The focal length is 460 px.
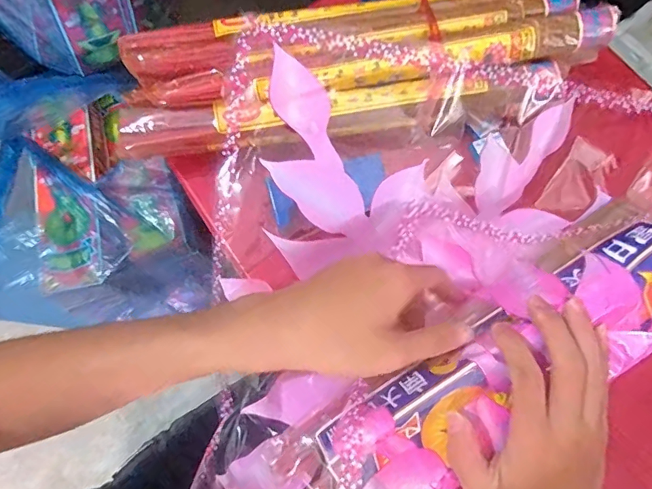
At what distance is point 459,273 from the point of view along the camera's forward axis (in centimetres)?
41.5

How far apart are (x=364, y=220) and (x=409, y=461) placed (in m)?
0.190

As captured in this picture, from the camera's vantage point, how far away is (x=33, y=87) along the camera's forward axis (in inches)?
22.97

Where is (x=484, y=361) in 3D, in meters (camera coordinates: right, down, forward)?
(0.111, 0.082, 0.323)

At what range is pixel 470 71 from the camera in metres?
0.382

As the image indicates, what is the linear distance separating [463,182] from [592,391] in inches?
7.59

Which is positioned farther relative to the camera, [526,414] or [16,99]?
[16,99]

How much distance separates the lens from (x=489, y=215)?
42.4 centimetres

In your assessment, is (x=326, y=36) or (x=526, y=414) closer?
(x=526, y=414)

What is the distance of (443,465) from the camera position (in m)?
0.333

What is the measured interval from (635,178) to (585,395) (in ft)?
0.773

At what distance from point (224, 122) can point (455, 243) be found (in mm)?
226

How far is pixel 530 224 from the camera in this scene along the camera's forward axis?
1.408ft

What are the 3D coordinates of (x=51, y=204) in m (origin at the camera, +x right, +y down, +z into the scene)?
(-0.384, -0.056, 0.655)

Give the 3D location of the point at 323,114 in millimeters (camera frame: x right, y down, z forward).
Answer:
(-2, -109, 388)

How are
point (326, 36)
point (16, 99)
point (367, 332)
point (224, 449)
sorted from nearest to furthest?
point (367, 332) < point (326, 36) < point (224, 449) < point (16, 99)

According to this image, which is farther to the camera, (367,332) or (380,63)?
(380,63)

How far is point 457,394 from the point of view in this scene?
1.071ft

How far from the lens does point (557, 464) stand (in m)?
0.308

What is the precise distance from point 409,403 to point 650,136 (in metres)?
0.348

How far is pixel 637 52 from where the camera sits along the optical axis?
82.8cm

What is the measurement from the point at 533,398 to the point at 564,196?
0.218m

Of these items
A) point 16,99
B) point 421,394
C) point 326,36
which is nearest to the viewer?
point 421,394
